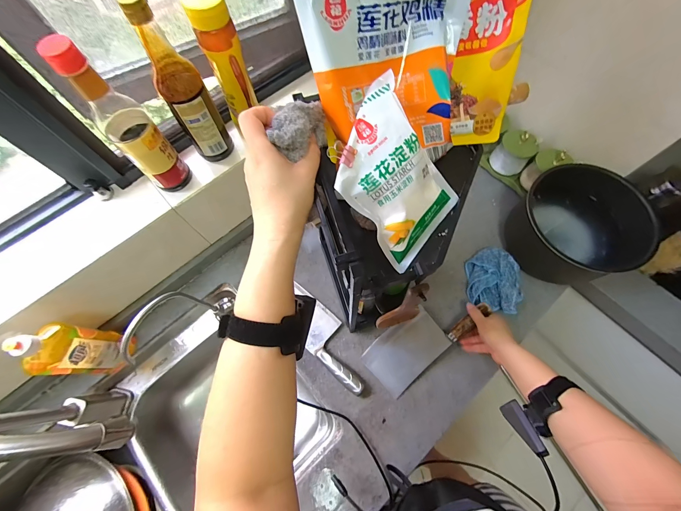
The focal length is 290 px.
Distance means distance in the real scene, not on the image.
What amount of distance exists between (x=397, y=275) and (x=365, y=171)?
11.8 cm

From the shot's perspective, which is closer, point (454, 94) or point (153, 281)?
point (454, 94)

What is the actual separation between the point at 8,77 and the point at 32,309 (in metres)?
0.348

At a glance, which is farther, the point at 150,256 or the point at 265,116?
the point at 150,256

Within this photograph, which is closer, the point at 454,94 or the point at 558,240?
the point at 454,94

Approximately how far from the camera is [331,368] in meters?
0.574

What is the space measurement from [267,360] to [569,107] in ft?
2.532

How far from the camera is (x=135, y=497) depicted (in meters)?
0.582

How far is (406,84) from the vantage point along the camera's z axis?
0.310 m

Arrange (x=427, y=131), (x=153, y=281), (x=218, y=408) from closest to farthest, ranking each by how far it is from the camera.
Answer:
(x=218, y=408), (x=427, y=131), (x=153, y=281)

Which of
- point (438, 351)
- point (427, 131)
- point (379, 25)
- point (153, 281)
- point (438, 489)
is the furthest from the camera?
point (153, 281)

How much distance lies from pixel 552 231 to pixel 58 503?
1.181m

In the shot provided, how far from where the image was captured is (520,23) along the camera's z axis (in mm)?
300

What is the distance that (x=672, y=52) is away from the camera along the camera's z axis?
46.0 cm

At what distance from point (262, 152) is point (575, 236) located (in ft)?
2.349

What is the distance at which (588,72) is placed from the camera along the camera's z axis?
55.7 centimetres

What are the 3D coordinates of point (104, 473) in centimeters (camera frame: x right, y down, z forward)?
(-49.1, 45.3, 60.5)

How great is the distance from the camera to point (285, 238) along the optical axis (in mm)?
267

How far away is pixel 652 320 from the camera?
24.07 inches

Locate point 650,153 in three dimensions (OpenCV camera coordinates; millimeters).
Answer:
(588, -193, 553)

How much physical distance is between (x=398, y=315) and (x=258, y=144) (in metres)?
0.364

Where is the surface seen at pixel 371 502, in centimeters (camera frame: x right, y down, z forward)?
(5.5, 43.3, 50.9)

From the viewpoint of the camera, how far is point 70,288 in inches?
19.88
